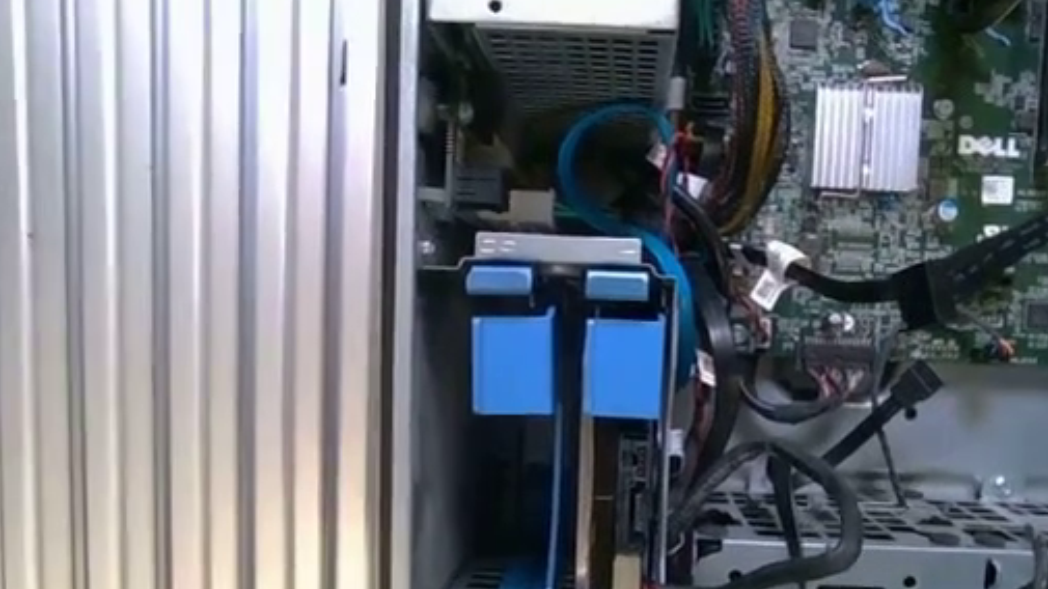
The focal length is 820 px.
[request] Jaw opening for the finned silver heatsink at (866,123) in m?
[reply] 0.044 m
